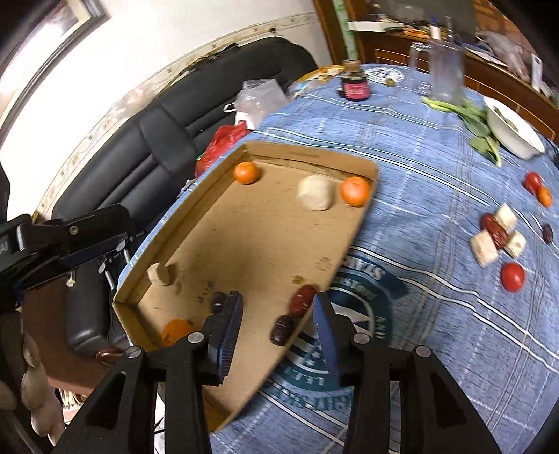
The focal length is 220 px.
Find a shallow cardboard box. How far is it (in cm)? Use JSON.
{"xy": [251, 240], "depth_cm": 24.0}
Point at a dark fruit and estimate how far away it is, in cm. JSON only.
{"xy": [299, 303], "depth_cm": 17.3}
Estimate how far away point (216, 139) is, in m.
0.65
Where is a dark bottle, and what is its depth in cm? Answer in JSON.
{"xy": [354, 81], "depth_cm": 31.1}
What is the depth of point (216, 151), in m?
0.66
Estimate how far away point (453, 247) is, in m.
0.16
